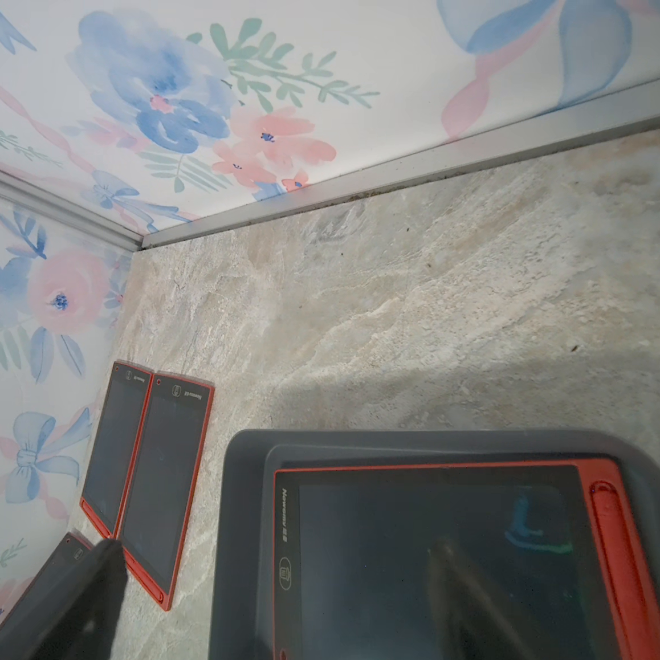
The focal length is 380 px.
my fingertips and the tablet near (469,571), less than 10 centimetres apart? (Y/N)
Y
